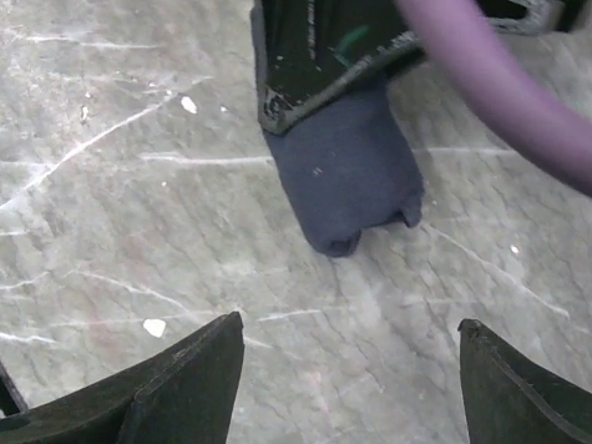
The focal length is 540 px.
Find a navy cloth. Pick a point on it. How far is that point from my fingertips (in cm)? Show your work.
Where the fingertips would meet: pixel (347, 330), depth ~ 14.9 cm
Navy cloth: pixel (349, 176), depth ~ 20.3 cm
Ahead = object depth - fingertip depth = 20.3 - 14.9 = 5.4 cm
Right of the fingertips ~ -0.1 cm
Down from the fingertips ~ -5.1 cm
Distance = sqrt(ahead**2 + right**2 + down**2) = sqrt(5.4**2 + (-0.1)**2 + (-5.1)**2) = 7.4 cm
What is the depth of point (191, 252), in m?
0.258
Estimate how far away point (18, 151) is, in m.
0.242
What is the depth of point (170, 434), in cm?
9.6
